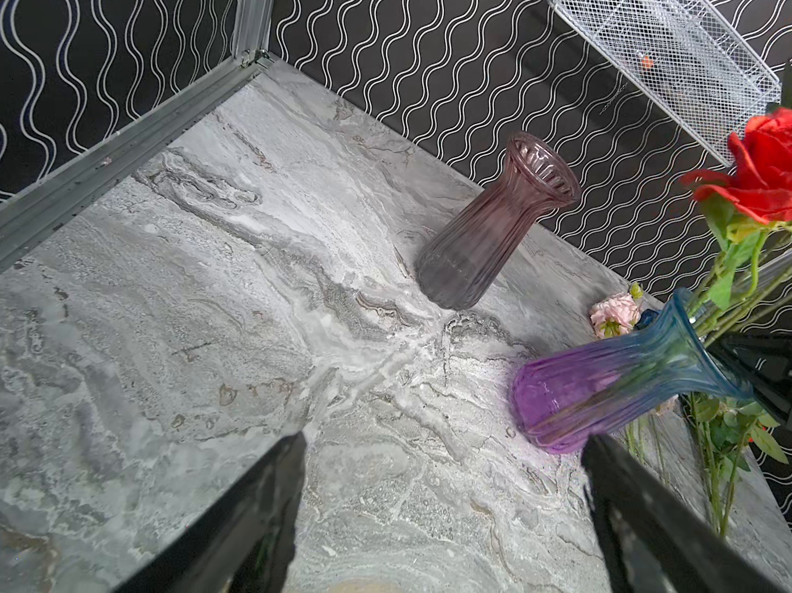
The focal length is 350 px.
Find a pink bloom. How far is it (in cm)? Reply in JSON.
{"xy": [614, 313], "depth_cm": 64.4}
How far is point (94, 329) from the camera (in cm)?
26.5
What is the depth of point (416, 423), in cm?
36.0
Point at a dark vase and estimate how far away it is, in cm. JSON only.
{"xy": [461, 261], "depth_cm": 42.8}
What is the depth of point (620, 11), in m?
0.467
